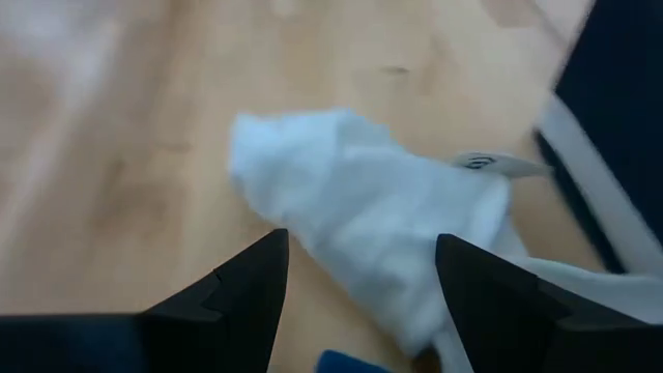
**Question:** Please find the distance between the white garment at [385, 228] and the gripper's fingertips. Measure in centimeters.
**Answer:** 2.0cm

